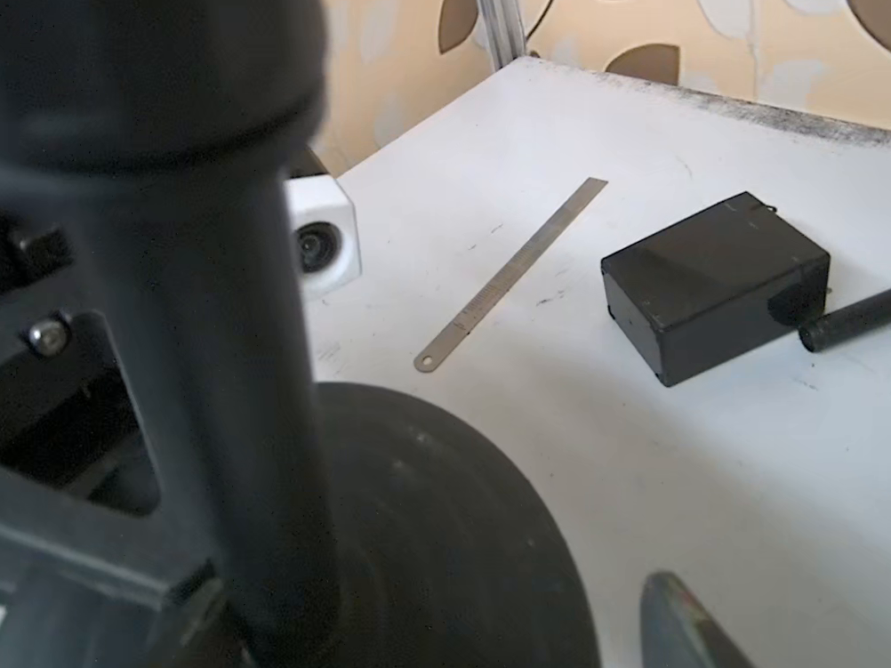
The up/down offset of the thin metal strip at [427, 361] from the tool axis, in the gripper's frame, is 14.6 cm down.
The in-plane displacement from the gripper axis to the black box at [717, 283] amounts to 15.4 cm to the right and 6.3 cm down.
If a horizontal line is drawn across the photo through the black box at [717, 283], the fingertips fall below it.
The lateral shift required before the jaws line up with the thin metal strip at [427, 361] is 0.6 cm to the left.
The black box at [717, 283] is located 28.5 cm from the end effector's fingertips.
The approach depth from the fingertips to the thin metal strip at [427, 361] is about 28.2 cm.
